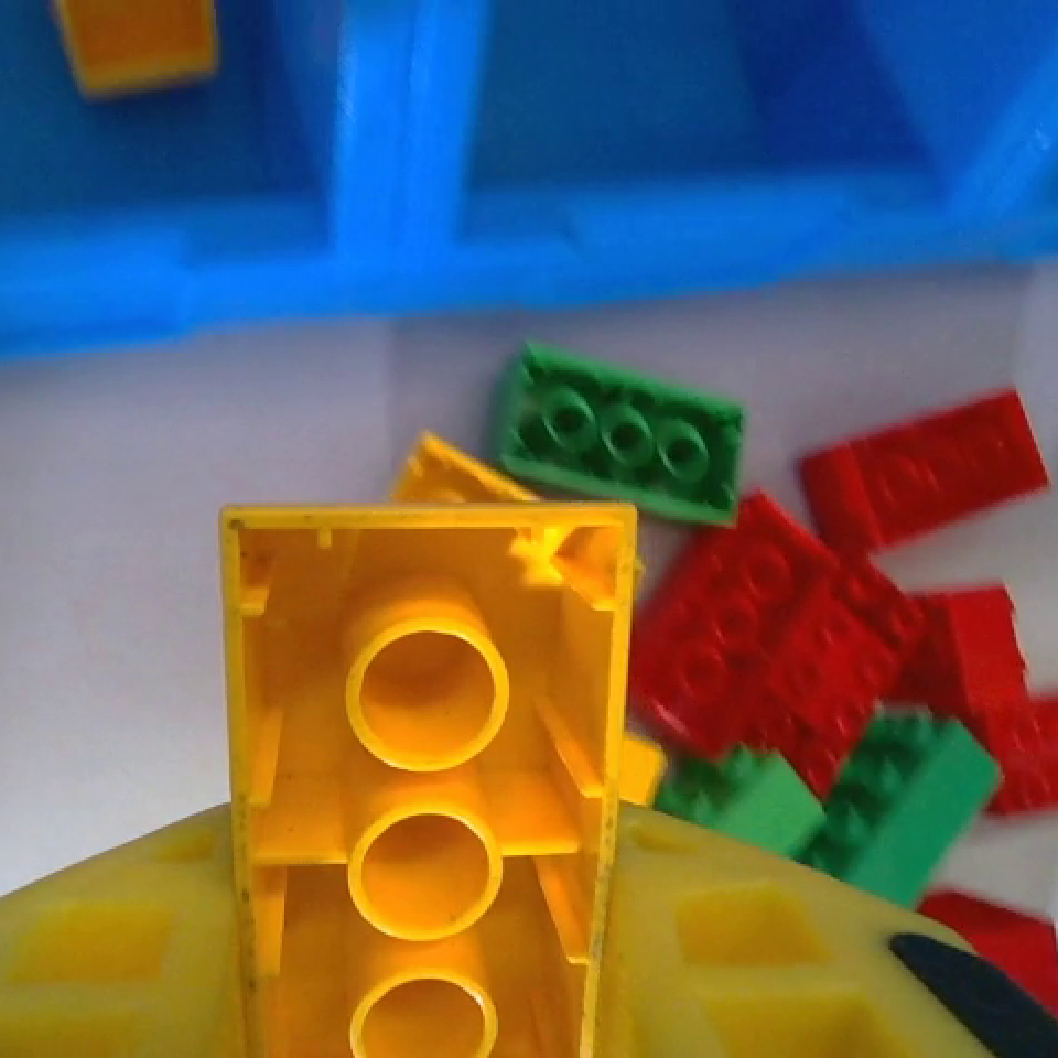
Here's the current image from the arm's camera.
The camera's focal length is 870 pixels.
From where the picture was taken, the long green brick at (x=748, y=794) is about 203 mm away.
Looking through the camera, the green lego at (x=587, y=428) is about 216 mm away.
The estimate for the length of the red lego at (x=909, y=479) is 69 mm.
Measured across, the red lego at (x=909, y=479) comes to 30 mm.
